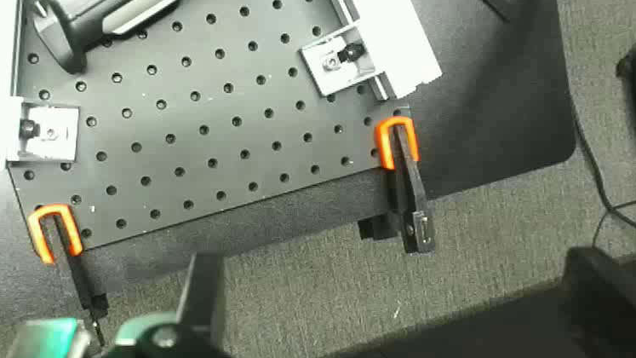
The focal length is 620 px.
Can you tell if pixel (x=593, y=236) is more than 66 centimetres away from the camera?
Yes.

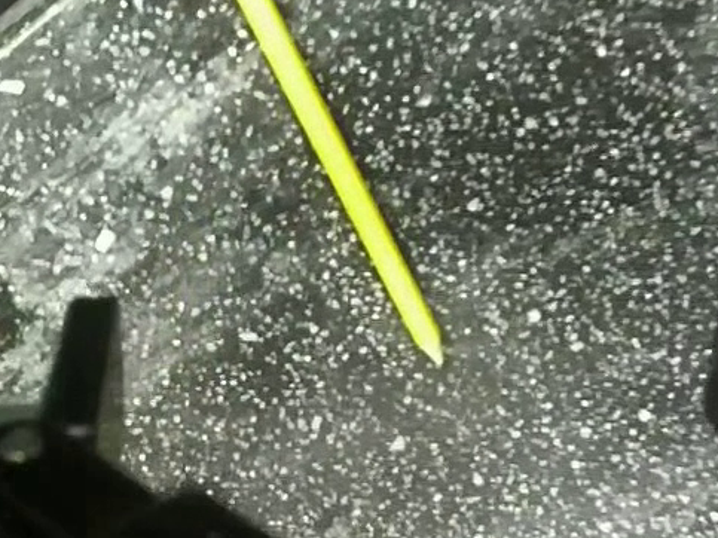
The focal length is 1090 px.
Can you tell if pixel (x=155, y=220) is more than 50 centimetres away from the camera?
No.

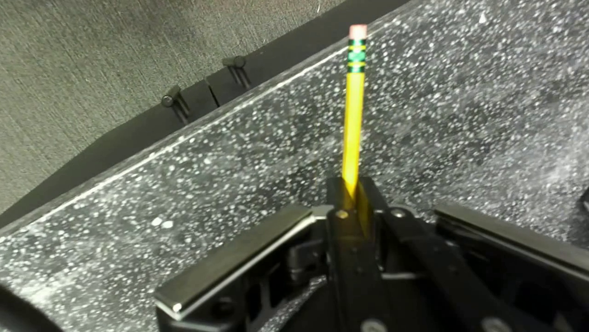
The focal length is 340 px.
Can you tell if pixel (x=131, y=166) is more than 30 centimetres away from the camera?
No.

